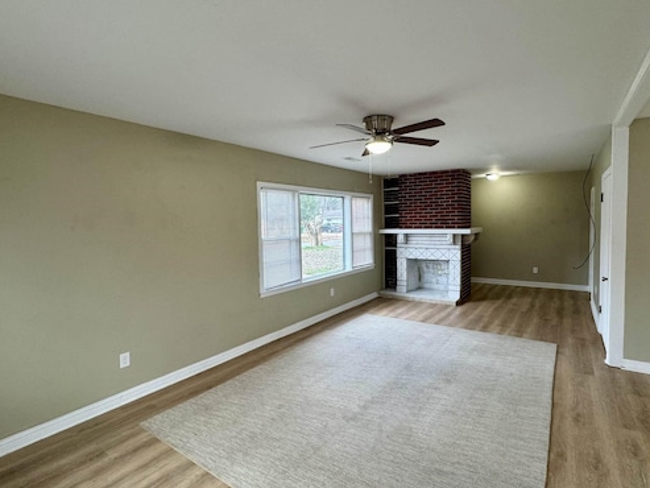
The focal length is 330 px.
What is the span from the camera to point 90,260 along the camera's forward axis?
9.11 ft

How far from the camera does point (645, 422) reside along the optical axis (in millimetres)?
2295

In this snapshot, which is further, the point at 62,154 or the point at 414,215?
the point at 414,215

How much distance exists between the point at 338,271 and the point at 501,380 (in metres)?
3.11

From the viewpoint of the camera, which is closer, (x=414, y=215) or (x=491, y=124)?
(x=491, y=124)

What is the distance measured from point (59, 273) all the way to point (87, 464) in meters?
1.33

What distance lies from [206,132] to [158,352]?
7.06 feet

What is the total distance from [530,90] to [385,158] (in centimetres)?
262

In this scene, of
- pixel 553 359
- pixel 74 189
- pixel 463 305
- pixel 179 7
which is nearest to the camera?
pixel 179 7

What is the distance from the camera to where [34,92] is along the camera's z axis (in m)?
2.33

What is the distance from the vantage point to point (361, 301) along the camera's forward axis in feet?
19.9

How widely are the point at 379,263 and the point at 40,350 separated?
5.16 metres

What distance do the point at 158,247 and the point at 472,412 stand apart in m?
3.05

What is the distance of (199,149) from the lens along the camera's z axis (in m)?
3.53

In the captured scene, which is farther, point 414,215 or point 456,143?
point 414,215

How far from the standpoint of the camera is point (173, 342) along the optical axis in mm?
3337

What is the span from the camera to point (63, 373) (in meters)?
2.65

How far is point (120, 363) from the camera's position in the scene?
2967 mm

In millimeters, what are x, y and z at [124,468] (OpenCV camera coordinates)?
(-1247, 1407, 2193)

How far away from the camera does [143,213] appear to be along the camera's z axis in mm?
3094

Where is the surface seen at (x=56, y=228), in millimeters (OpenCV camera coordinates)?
(-1973, -115, 2590)

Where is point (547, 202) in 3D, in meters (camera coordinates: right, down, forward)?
(4.56, -0.85, 6.54)

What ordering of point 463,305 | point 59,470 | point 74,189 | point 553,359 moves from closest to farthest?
1. point 59,470
2. point 74,189
3. point 553,359
4. point 463,305
